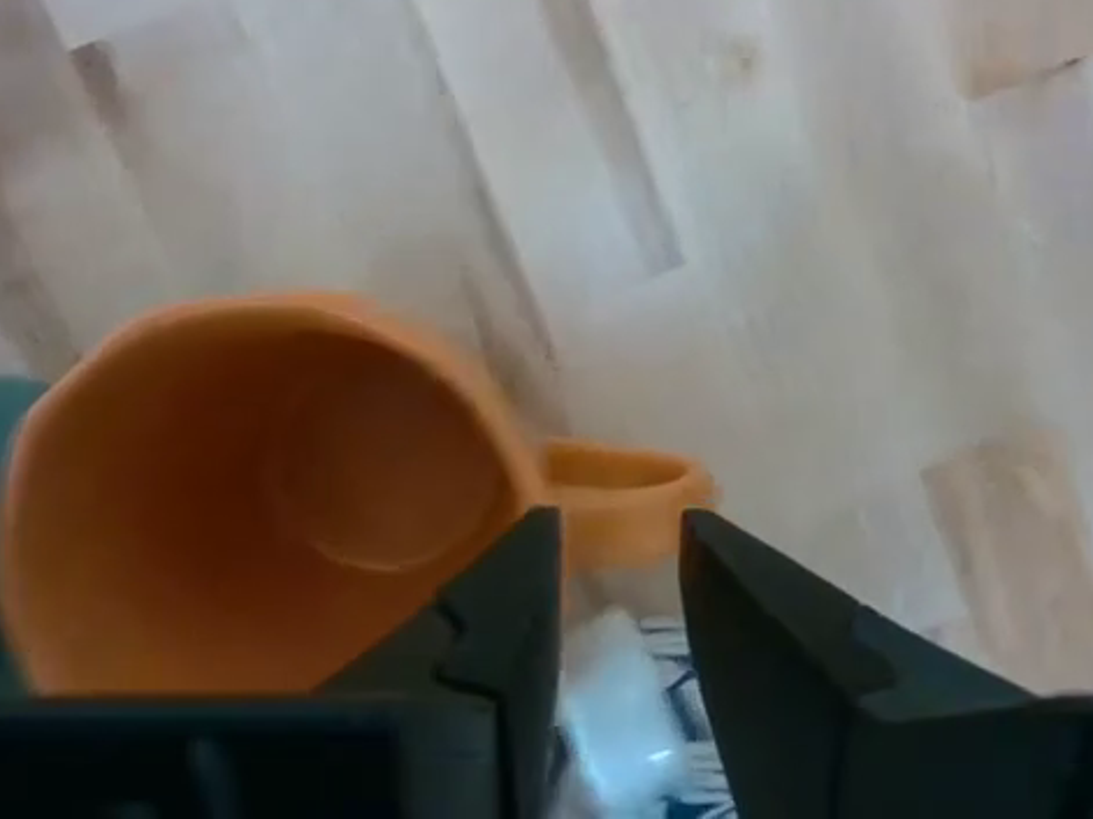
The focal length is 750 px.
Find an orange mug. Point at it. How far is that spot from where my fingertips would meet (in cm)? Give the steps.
Where the fingertips would meet: at (624, 540), depth ≈ 11.0 cm
Orange mug: at (258, 495), depth ≈ 19.3 cm
Forward = object depth - fingertip depth = 19.3 - 11.0 = 8.3 cm
Right of the fingertips ≈ -8.6 cm
Down from the fingertips ≈ 0.3 cm
Straight-line distance = sqrt(forward^2 + right^2 + down^2) = sqrt(8.3^2 + (-8.6)^2 + 0.3^2) = 12.0 cm
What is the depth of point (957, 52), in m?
0.204
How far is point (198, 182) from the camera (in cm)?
20.2
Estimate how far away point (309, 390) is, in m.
0.199
